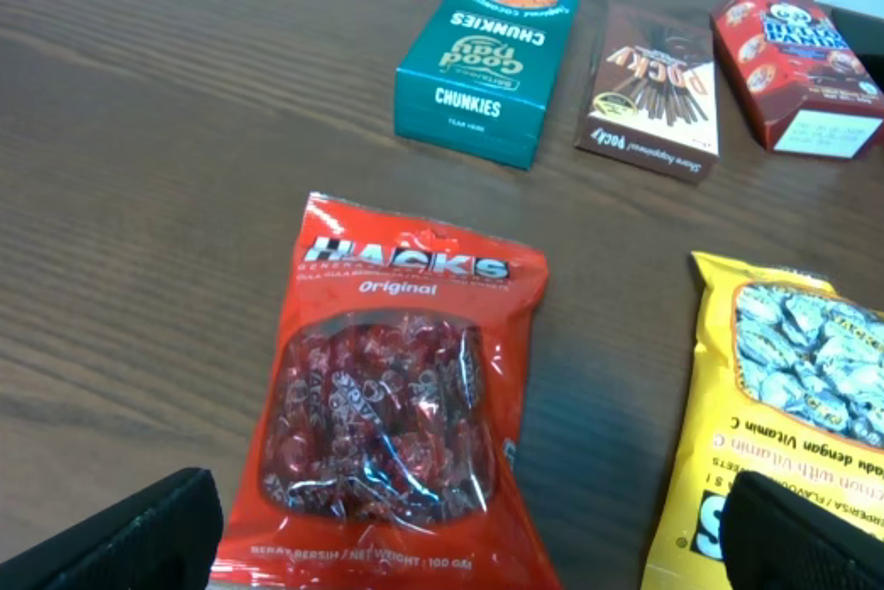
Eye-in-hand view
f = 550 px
Which horizontal direction should the yellow snack bag at (803, 414) be moved so that it is in the centre of the image, not off to one side?
Answer:
left
Which is it in the photo: is the teal coconut cookie carton at (475, 77) to the left or to the right of the yellow snack bag at (803, 414)?
Answer:
left
The teal coconut cookie carton at (475, 77) remains still. In the picture, must the yellow snack bag at (803, 414) travel down or up to get to it?
Answer:
up
